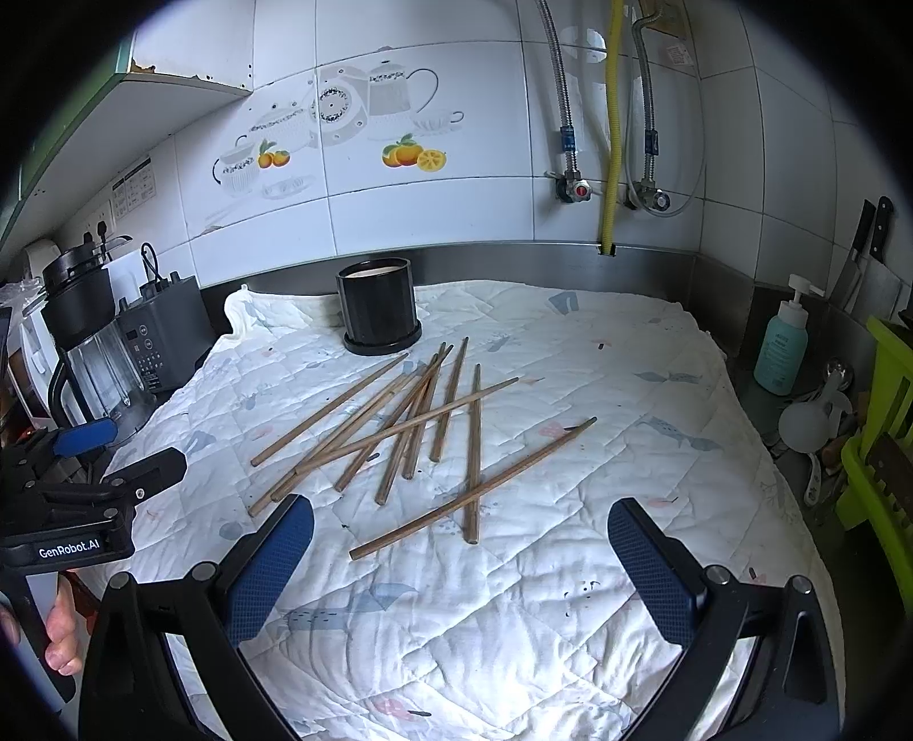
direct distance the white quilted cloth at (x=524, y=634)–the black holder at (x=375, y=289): 39.9 cm
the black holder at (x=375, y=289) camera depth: 42.0 cm
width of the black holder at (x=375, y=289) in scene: 10.0 cm
